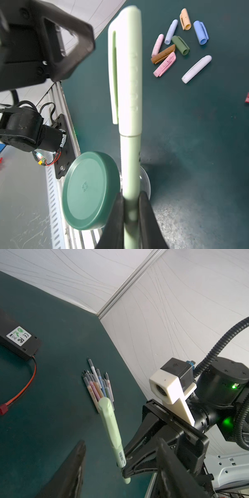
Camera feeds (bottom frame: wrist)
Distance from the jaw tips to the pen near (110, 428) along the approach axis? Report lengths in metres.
approx. 0.03 metres
